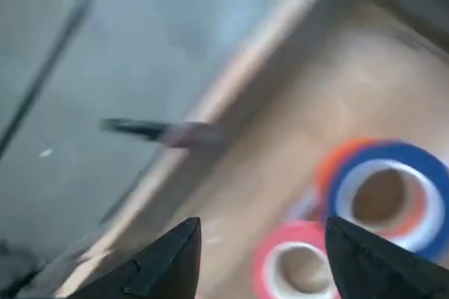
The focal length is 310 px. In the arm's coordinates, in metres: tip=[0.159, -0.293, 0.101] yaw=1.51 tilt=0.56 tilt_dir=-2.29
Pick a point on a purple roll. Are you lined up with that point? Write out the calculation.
Purple roll: at (306, 206)
Going straight down, the gripper lands at: (328, 199)
Gap right in the image: about -0.015 m
Gap up in the image: about -0.006 m
Image right, in the arm's axes = (cos(yaw), sin(yaw)) = (cos(1.51), sin(1.51)) = (0.061, 0.998)
Image up, in the arm's axes = (-sin(yaw), cos(yaw)) = (-0.998, 0.061)
Move = gap right * image right + gap up * image up = -0.015 * (0.061, 0.998) + (-0.006) * (-0.998, 0.061) = (0.005, -0.015) m
New position = tip + move = (0.159, -0.293) + (0.005, -0.015) = (0.164, -0.308) m
Distance to move = sqrt(0.005^2 + (-0.015)^2) = 0.016 m
Lined up (within 0.02 m)? 0.016 < 0.02, so yes
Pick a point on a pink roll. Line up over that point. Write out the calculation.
Pink roll: at (299, 272)
Going straight down, the gripper lands at: (328, 199)
Gap right in the image: about -0.019 m
Gap up in the image: about -0.052 m
Image right, in the arm's axes = (cos(yaw), sin(yaw)) = (cos(1.51), sin(1.51)) = (0.061, 0.998)
Image up, in the arm's axes = (-sin(yaw), cos(yaw)) = (-0.998, 0.061)
Move = gap right * image right + gap up * image up = -0.019 * (0.061, 0.998) + (-0.052) * (-0.998, 0.061) = (0.051, -0.022) m
New position = tip + move = (0.159, -0.293) + (0.051, -0.022) = (0.210, -0.315) m
Distance to move = sqrt(0.051^2 + (-0.022)^2) = 0.056 m
Lined up to begin with (within 0.02 m)? 0.056 >= 0.02, so no
